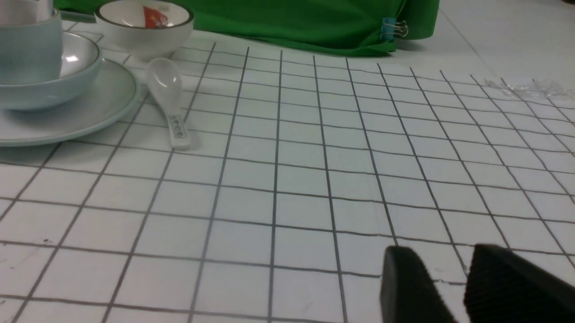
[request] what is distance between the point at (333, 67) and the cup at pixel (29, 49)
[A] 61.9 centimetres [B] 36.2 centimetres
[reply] [B]
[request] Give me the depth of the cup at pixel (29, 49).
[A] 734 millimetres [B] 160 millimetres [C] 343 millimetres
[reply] [C]
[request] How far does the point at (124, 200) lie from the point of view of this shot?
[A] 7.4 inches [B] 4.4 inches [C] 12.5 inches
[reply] [C]
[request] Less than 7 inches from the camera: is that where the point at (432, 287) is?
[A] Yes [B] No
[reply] [A]
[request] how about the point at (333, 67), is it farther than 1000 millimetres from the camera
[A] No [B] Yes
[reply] [A]
